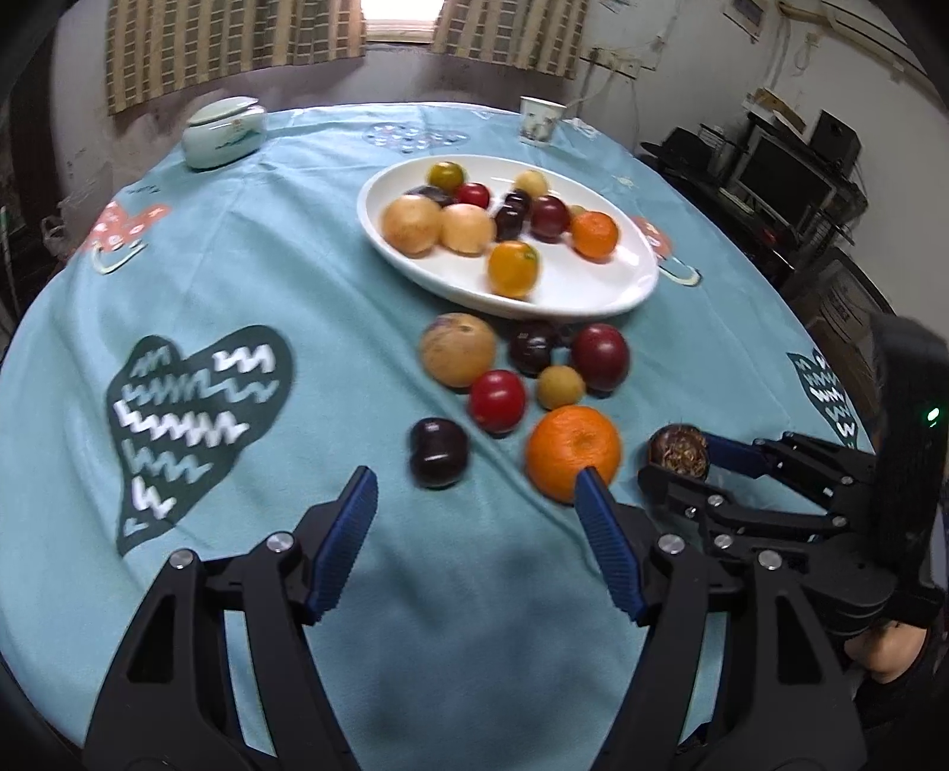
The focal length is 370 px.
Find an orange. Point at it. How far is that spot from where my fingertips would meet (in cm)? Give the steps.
Where the fingertips would meet: pixel (473, 471), depth ≈ 13.1 cm
Orange: pixel (575, 437), depth ≈ 15.8 cm
Forward = object depth - fingertip depth = 15.8 - 13.1 = 2.7 cm
Right of the fingertips ≈ 4.5 cm
Down from the fingertips ≈ -0.7 cm
Straight-line distance = sqrt(forward^2 + right^2 + down^2) = sqrt(2.7^2 + 4.5^2 + (-0.7)^2) = 5.3 cm
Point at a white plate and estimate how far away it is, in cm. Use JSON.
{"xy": [575, 287], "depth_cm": 27.6}
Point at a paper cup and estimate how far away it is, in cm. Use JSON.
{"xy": [538, 116], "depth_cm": 48.2}
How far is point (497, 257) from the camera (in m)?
0.23
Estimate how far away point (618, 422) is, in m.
0.21
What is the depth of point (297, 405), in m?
0.18
